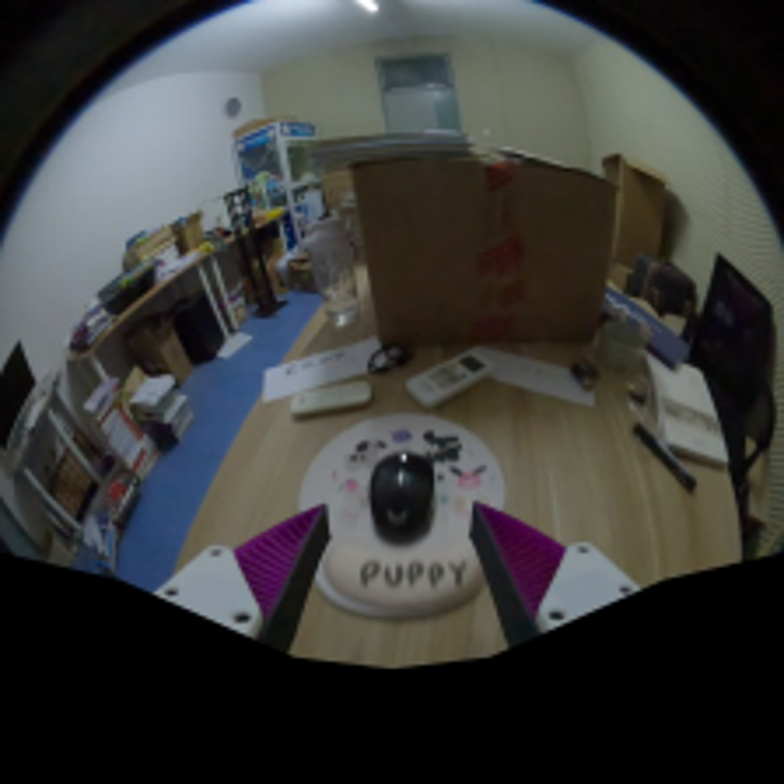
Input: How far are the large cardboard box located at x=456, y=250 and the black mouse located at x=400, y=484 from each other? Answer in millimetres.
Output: about 330 millimetres
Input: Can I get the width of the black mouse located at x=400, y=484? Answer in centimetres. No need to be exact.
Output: about 6 centimetres
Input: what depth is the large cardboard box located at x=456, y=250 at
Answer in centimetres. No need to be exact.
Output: about 41 centimetres
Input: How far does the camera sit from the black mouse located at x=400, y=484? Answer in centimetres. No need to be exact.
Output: about 29 centimetres
